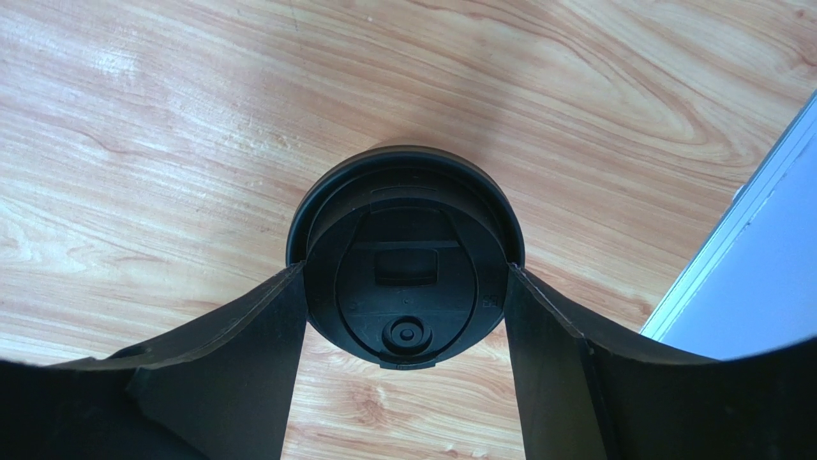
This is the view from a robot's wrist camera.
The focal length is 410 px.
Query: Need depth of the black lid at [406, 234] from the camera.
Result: 13.4 centimetres
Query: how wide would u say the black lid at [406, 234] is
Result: 7.9 centimetres
